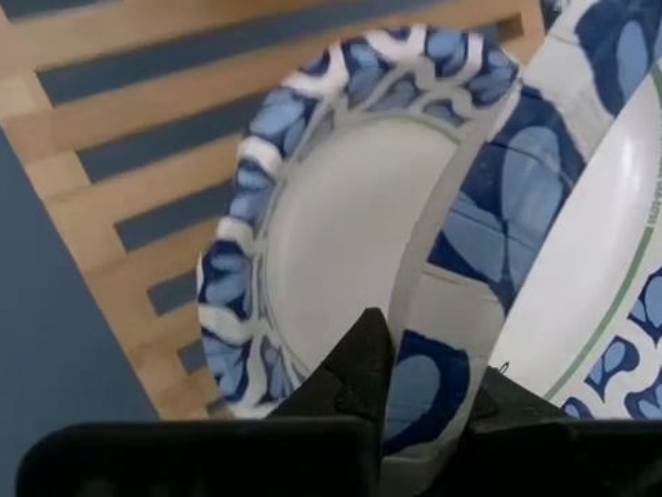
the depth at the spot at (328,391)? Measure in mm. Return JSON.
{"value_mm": 66}
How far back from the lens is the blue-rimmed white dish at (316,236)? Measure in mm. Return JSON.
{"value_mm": 193}
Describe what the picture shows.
A black gripper holds a white dish with a blue patterned rim, while a similar dish sits behind it on a slatted wooden rack over a dark blue surface.
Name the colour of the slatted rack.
Light wood brown
